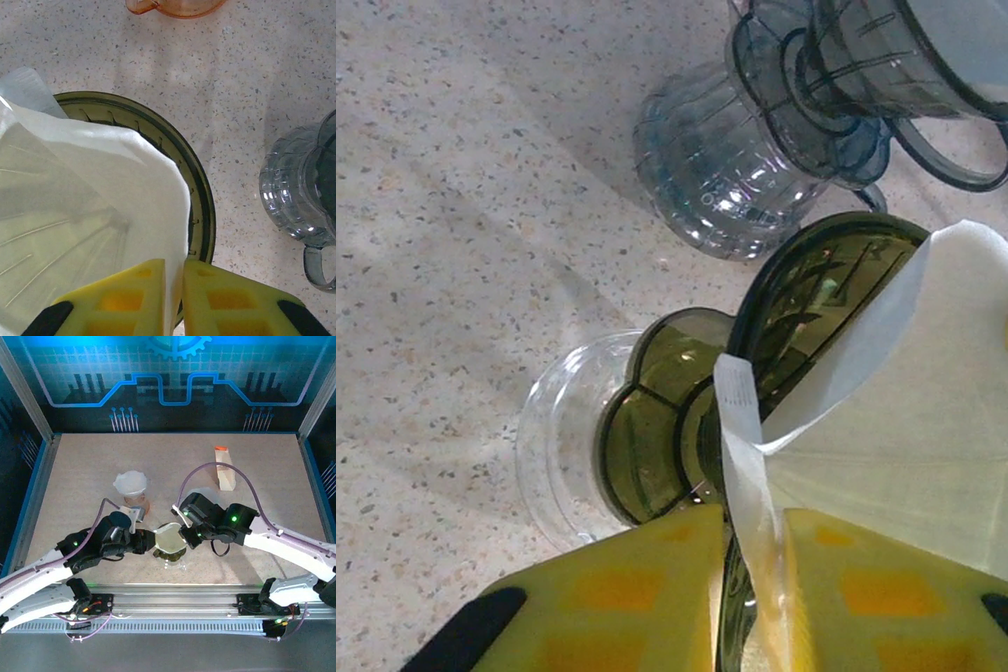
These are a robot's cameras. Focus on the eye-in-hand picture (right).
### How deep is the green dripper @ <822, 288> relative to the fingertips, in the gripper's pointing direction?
Approximately 2.5 in.

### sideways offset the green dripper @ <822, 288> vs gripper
Right by 0.7 in.

